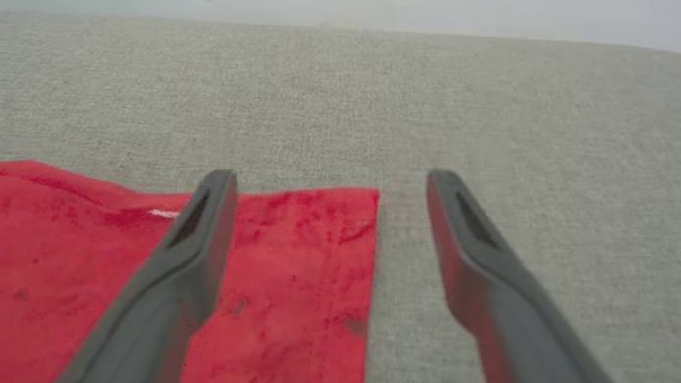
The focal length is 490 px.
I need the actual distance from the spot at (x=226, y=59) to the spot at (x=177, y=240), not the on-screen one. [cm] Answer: 22.9 centimeters.
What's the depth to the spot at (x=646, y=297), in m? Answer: 0.181 meters.
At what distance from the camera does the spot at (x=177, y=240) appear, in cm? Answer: 8.8 centimeters.
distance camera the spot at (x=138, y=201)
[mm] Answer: 191 millimeters.
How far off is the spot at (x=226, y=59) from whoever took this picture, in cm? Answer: 29.3 centimeters.
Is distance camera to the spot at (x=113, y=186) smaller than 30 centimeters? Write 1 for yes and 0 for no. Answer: 1
